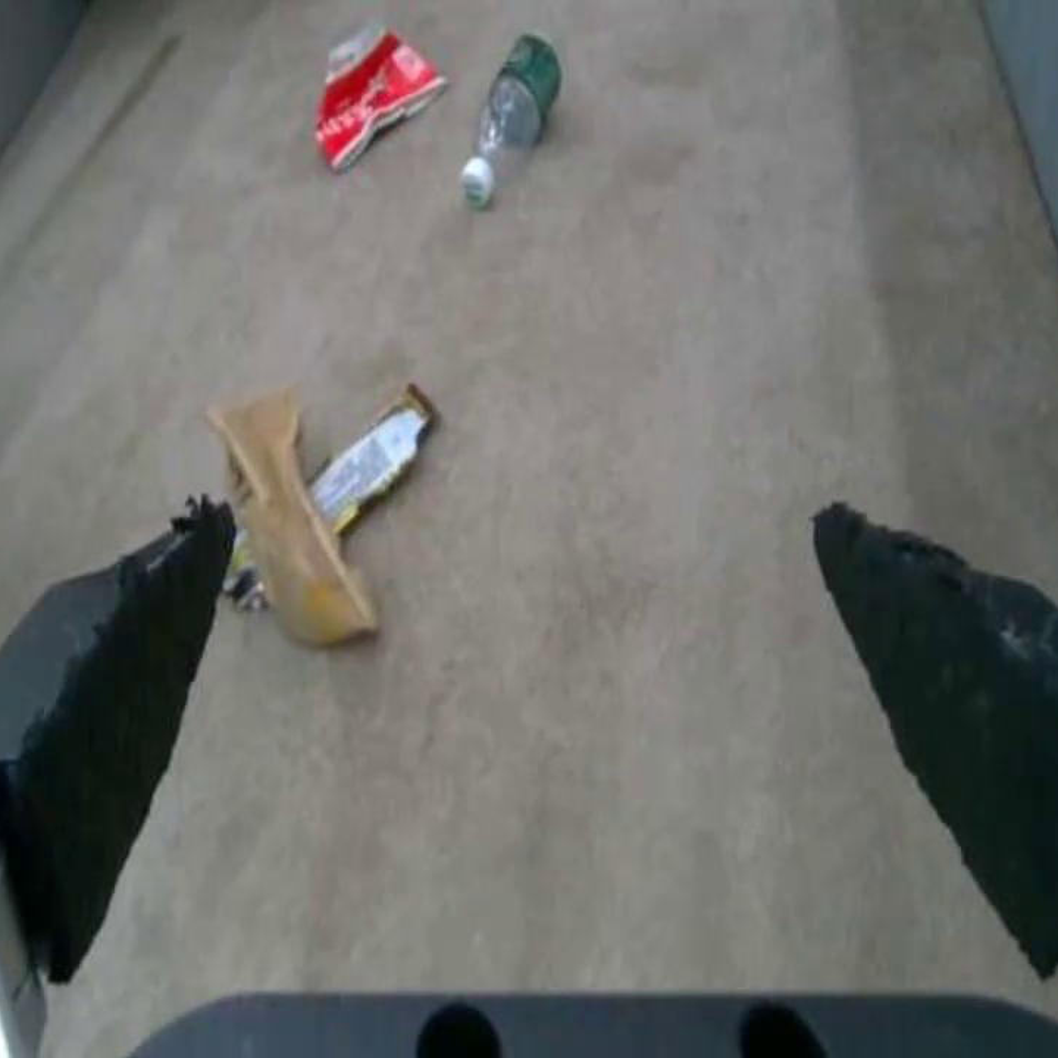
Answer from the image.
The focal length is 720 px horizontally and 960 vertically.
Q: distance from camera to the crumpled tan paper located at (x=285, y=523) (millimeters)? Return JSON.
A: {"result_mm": 479}
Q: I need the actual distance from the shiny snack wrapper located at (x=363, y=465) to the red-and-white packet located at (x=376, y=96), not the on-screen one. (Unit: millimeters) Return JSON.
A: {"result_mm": 458}
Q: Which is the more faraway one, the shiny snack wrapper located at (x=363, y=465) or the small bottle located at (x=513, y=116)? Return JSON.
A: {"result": "small bottle"}
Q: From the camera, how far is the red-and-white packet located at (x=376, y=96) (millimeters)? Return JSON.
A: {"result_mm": 844}
